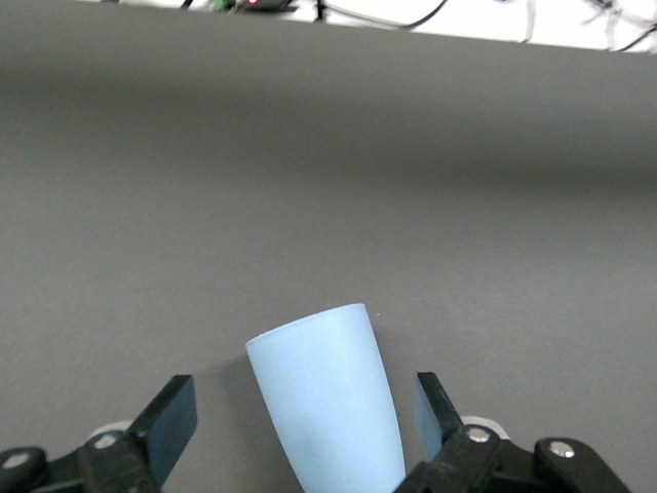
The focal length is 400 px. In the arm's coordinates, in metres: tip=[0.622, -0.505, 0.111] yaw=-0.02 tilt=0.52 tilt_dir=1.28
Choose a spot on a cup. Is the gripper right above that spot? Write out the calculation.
Cup: pixel (329, 401)
Spot straight below the gripper: (299, 405)
Error right in the picture ≈ 0.015 m
Error up in the picture ≈ 0.002 m
Picture right, in the arm's axes = (cos(yaw), sin(yaw)) = (cos(-0.02), sin(-0.02)) = (1.000, -0.020)
Picture up, in the arm's axes = (-sin(yaw), cos(yaw)) = (0.020, 1.000)
Move = error right × picture right + error up × picture up = 0.015 × (1.000, -0.020) + 0.002 × (0.020, 1.000) = (0.015, 0.002) m
Target = tip + move = (0.622, -0.505) + (0.015, 0.002) = (0.637, -0.503) m
Length of the move = √(0.015² + 0.002²) = 0.015 m
Lined up (within 0.02 m)? 0.015 < 0.02, so yes
